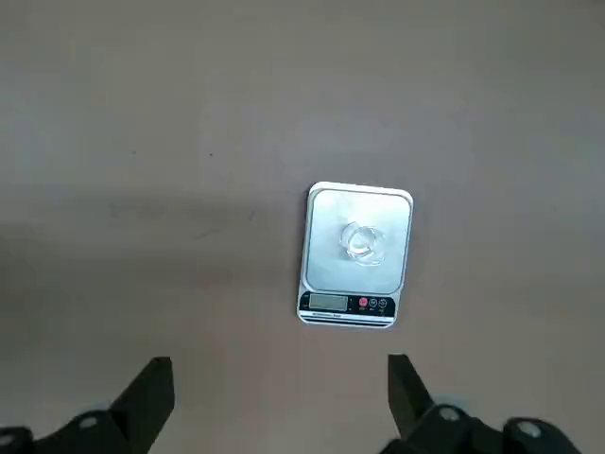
To center the white scale seen at column 357, row 224 on the gripper's axis, what sideways and vertical motion is required?
8.0 centimetres to the right, then 2.0 centimetres up
Along the tool's pointing axis, how far past the tip is the white scale seen at column 357, row 224?
34.6 centimetres
